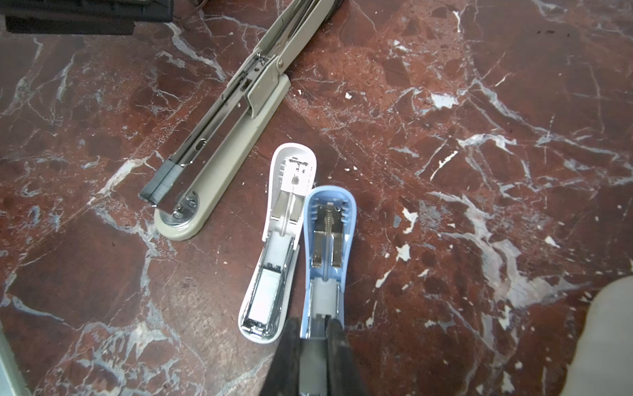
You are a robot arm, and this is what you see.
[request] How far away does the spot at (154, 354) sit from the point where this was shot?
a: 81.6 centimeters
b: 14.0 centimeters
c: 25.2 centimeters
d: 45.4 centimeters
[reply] b
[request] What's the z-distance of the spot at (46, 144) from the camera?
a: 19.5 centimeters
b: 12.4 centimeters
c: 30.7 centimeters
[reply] a
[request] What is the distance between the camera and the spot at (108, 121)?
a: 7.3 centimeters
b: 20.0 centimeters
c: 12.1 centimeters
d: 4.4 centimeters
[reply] b
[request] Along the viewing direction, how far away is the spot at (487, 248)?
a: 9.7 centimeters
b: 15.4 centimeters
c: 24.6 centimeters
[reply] b
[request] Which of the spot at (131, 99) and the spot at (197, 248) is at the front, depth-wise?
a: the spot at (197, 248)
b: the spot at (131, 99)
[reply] a
